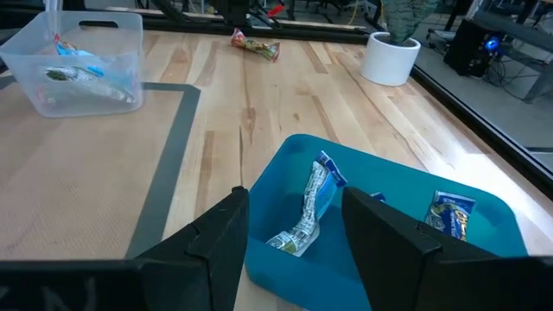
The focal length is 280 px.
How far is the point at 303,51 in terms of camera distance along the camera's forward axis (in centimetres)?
64.7

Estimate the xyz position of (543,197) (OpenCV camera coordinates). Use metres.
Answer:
(0.318, 0.051, 0.329)

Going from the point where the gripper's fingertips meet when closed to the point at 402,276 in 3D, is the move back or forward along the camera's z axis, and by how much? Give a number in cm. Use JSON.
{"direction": "back", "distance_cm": 4.2}

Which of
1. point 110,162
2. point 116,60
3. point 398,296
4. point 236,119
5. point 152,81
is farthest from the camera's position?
point 152,81

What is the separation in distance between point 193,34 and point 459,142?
0.59m

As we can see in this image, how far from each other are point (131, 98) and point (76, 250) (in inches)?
8.51

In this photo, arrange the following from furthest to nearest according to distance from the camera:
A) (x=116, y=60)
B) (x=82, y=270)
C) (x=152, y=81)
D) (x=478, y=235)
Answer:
(x=152, y=81) > (x=116, y=60) > (x=478, y=235) > (x=82, y=270)

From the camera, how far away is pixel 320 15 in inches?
188.17

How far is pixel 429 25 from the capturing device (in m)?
3.92

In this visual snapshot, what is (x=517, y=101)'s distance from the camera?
8.798ft

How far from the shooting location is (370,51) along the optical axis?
53.4cm

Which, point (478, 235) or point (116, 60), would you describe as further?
point (116, 60)

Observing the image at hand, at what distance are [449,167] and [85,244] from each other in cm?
40.4

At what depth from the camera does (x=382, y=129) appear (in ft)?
1.36

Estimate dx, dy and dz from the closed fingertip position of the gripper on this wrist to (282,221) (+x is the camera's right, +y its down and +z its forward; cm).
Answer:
(-0.3, 4.4, 15.5)

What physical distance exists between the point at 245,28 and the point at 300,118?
38.7 cm

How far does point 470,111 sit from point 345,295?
420 mm

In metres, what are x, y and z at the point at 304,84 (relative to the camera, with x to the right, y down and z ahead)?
(0.055, -0.127, 0.509)

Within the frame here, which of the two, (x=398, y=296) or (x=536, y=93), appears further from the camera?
(x=536, y=93)

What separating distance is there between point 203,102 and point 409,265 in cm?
39.7

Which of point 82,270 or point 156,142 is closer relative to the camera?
point 82,270

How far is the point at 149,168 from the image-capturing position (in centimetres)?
30.1

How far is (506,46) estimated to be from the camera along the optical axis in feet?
9.65

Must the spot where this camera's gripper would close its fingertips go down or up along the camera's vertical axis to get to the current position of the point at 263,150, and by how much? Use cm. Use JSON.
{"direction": "up", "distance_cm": 2.3}

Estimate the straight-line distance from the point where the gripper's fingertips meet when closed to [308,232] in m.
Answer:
0.11

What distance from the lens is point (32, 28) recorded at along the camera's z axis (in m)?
0.41

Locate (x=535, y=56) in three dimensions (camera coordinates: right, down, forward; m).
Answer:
(2.710, -1.017, 2.893)
